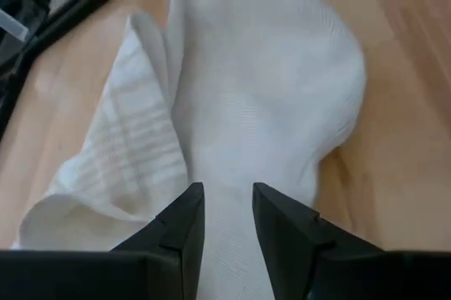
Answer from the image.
[INFO] range to the towel located at (x=226, y=242) from gripper tips (cm): 5.5
